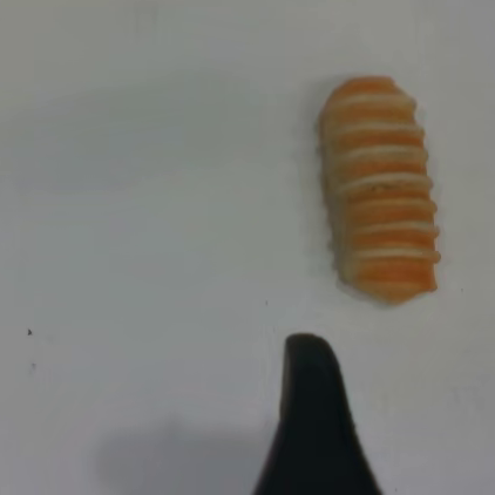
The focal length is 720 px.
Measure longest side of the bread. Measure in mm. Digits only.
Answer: 149
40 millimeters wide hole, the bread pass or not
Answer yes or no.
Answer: No
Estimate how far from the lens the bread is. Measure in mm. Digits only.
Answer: 441
